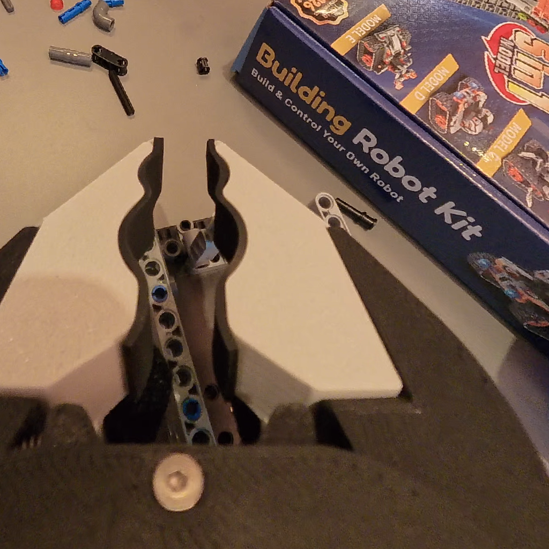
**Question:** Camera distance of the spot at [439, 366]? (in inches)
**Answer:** 3.1 inches

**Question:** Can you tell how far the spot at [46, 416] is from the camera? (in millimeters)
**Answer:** 62 millimeters

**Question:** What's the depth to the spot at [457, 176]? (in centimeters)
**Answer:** 20.8 centimeters

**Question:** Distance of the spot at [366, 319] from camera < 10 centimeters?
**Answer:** yes

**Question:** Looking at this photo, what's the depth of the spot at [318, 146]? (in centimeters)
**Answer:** 24.5 centimeters

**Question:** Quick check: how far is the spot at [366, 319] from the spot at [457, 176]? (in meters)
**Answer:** 0.151 meters

